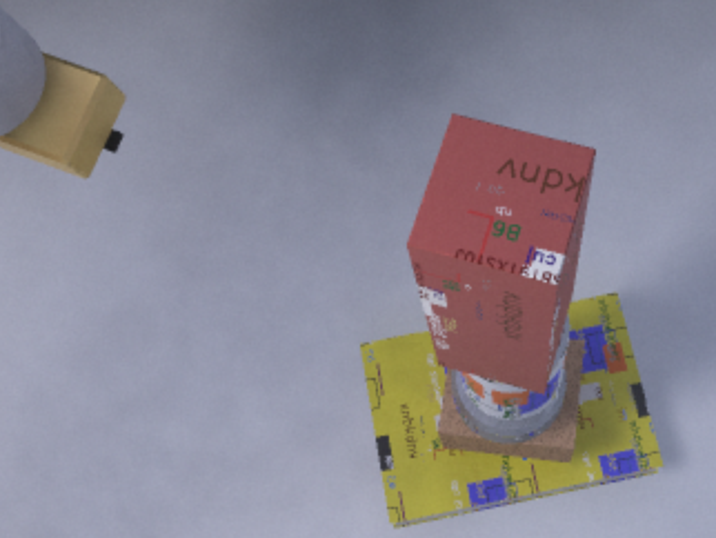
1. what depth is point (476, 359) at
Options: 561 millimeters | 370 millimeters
561 millimeters
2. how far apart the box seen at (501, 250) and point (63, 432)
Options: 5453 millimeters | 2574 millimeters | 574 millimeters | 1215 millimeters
574 millimeters
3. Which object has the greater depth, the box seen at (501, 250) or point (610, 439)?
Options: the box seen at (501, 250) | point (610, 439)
point (610, 439)
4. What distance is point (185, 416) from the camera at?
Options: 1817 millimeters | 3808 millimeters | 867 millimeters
867 millimeters
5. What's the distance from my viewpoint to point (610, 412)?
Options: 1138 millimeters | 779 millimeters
779 millimeters
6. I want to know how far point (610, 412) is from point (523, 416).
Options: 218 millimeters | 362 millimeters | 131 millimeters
131 millimeters
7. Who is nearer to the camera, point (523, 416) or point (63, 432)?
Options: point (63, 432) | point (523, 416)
point (523, 416)
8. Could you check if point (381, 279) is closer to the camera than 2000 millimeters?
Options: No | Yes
Yes
